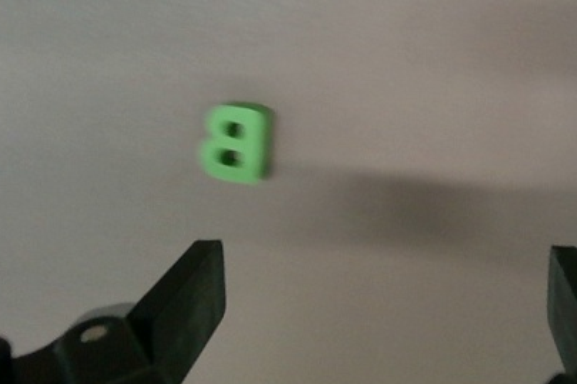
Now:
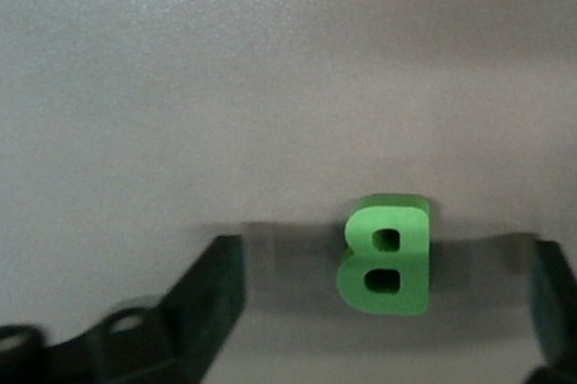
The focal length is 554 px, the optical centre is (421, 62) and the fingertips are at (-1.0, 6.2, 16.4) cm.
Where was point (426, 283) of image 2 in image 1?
[258, 164]
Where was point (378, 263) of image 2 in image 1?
[226, 145]
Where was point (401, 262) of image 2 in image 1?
[242, 146]
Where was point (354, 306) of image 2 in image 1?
[209, 172]
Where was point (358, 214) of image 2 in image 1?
[213, 108]
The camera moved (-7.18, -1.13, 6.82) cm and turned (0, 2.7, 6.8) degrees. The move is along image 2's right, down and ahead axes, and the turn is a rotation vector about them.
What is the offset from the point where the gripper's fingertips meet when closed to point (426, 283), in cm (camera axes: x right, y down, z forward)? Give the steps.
In image 1: (258, 164)
Lens distortion: small
Corrected for the turn = (258, 164) rotated by (0, -2.7, -6.8) degrees = (243, 186)
Parallax in x = 243 - 426 = -183 px
Pixels from centre = 243 - 421 = -178 px
Depth = (focal length * move right - pixels from centre * move ahead) / parallax = (554 * (-7.18) - (-178) * 6.82) / (-183) = (-3977.72 - (-1213.96)) / (-183) = -2763.76 / (-183) = 15.1 cm
Right of the camera = (x - centre x) * depth / focal length = (426 - 421) * 15.1 / 554 = 0.1 cm
Down from the camera = (y - centre y) * depth / focal length = (283 - 62) * 15.1 / 554 = 6.0 cm
Offset = (right, down, depth) - fingertips = (0.1, 6.0, 15.1) - (-1.0, 6.2, 16.4) = (1.1, -0.2, -1.3) cm
If I closed now, would that point be between the fingertips? yes
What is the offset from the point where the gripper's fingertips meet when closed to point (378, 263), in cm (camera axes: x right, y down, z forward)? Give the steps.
In image 1: (226, 145)
Lens distortion: small
Corrected for the turn = (226, 145) rotated by (0, -2.7, -6.8) degrees = (208, 171)
Parallax in x = 208 - 378 = -170 px
Pixels from centre = 208 - 421 = -213 px
Depth = (focal length * move right - pixels from centre * move ahead) / parallax = (554 * (-7.18) - (-213) * 6.82) / (-170) = (-3977.72 - (-1452.66)) / (-170) = -2525.06 / (-170) = 14.9 cm
Right of the camera = (x - centre x) * depth / focal length = (378 - 421) * 14.9 / 554 = -1.2 cm
Down from the camera = (y - centre y) * depth / focal length = (263 - 62) * 14.9 / 554 = 5.4 cm
Offset = (right, down, depth) - fingertips = (-1.2, 5.4, 14.9) - (-1.0, 6.2, 16.4) = (-0.2, -0.8, -1.5) cm
If I closed now, would that point be between the fingertips? yes
